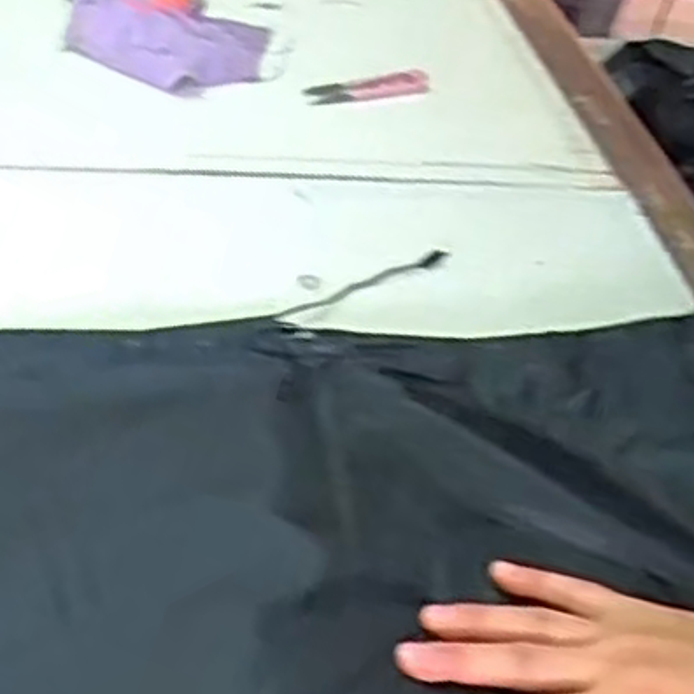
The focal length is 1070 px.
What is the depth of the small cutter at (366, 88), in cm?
80.9
